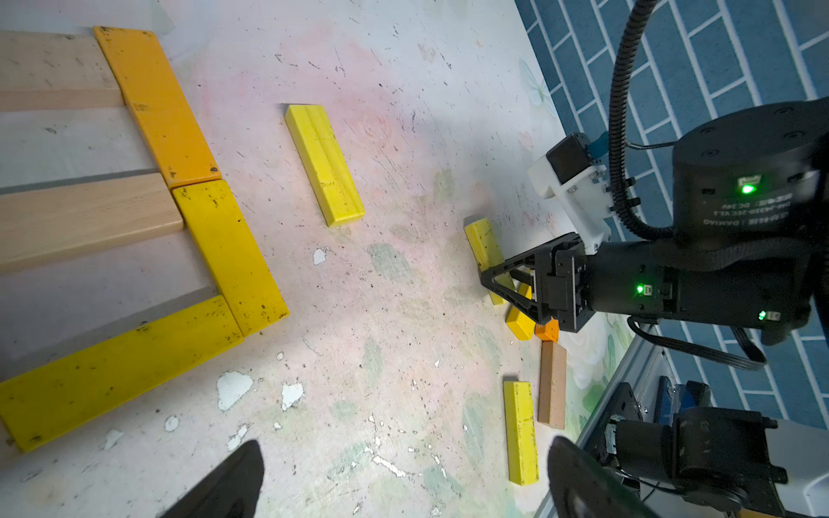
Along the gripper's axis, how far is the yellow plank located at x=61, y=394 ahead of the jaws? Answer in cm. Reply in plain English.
Depth-wise, along the approach, the yellow plank located at x=61, y=394 lies in front of the fingers by 3.1 cm.
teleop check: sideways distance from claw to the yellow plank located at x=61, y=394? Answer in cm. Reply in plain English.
Taken left-right from the claw, the yellow plank located at x=61, y=394 is located 15.2 cm left.
